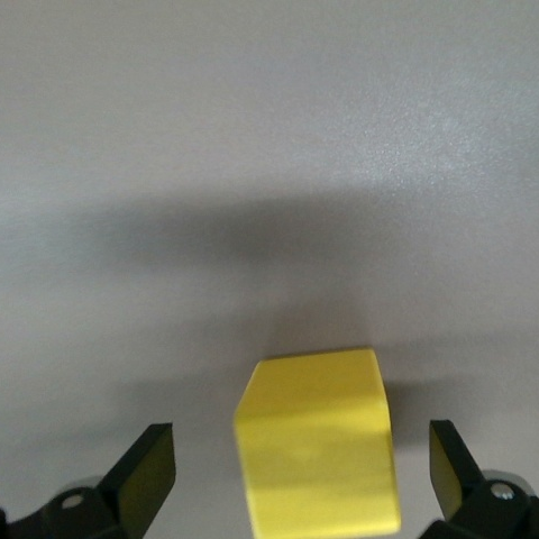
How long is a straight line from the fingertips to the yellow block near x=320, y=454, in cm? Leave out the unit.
2.8

